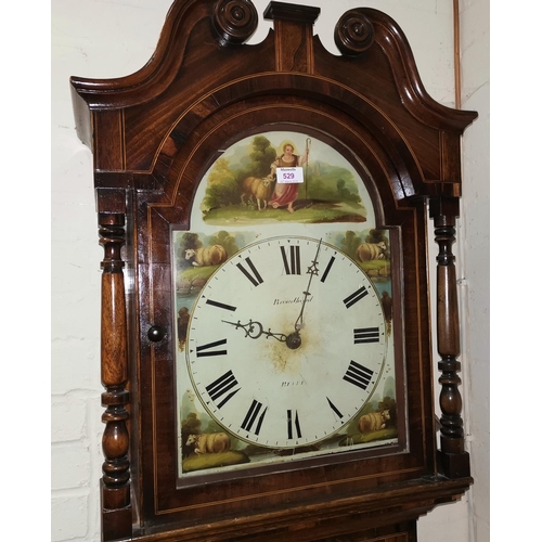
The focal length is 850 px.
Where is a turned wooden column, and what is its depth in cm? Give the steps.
Pixel: (114, 382)
Endpoints: (117, 538), (120, 193)
Size in pixels = √((120 - 117)² + (538 - 193)²) = 345 px
Actual size ≈ 47.6 cm
Distance = focal length × actual size / size in pixels = 850 × 47.6 / 345 = 117.3 cm
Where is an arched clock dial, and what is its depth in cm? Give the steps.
Pixel: (286, 343)
Endpoints: (252, 442), (321, 241)
Size in pixels = √((321 - 252)² + (442 - 241)²) = 213 px
Actual size ≈ 32.0 cm
Distance = focal length × actual size / size in pixels = 850 × 32.0 / 213 = 127.7 cm
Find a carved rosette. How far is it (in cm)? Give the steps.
Pixel: (353, 33)
Endpoints: (350, 55), (357, 10)
Size in pixels = √((357 - 350)² + (55 - 10)²) = 46 px
Actual size ≈ 7.0 cm
Distance = focal length × actual size / size in pixels = 850 × 7.0 / 46 = 129.3 cm
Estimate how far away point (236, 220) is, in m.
1.259
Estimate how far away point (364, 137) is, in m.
1.330
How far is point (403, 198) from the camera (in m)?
1.350
